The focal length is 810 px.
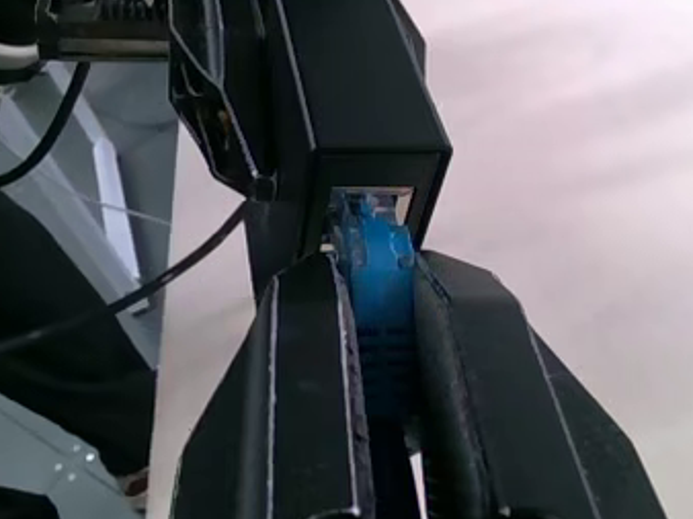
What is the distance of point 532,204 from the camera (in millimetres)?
326

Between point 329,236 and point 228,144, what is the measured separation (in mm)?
27

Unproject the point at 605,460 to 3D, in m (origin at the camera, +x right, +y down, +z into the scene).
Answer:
(0.020, 0.016, 0.065)

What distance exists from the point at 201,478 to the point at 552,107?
0.333 meters

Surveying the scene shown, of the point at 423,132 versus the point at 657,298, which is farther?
the point at 657,298

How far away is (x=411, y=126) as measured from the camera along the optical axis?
0.110 meters

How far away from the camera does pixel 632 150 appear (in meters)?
0.330

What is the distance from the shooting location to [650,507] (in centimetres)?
6.3

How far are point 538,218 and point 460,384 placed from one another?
259mm

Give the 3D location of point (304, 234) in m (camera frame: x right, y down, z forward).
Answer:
(-0.006, -0.004, 0.113)

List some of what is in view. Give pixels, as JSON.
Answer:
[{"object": "blue Ethernet cable", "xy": [378, 280]}]

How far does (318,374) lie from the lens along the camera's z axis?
2.69 inches

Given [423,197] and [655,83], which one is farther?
[655,83]

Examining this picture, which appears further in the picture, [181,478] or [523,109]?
[523,109]

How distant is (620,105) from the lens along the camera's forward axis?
354mm

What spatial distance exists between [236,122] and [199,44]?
19 millimetres

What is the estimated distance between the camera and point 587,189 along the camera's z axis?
321mm

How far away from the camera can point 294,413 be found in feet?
0.210
